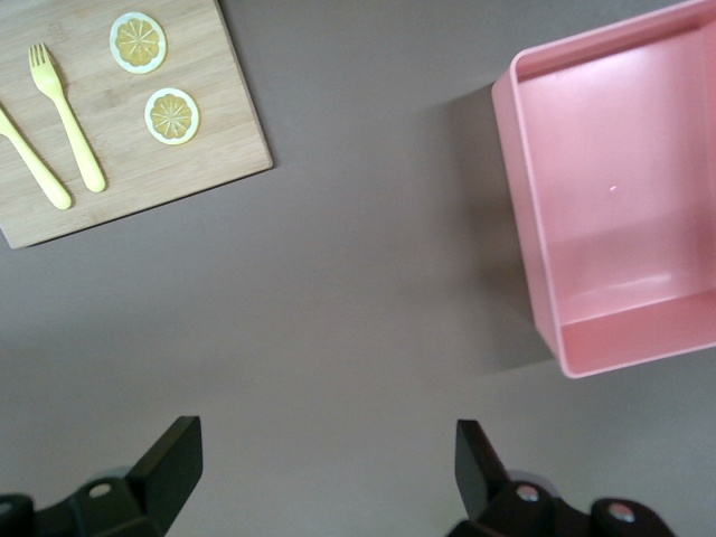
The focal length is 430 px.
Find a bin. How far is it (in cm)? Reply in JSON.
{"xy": [615, 201], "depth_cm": 49.4}
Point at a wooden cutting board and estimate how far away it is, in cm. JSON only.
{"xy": [122, 123], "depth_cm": 47.3}
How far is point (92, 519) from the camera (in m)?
0.10
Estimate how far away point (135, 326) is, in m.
0.55
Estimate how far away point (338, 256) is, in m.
0.52
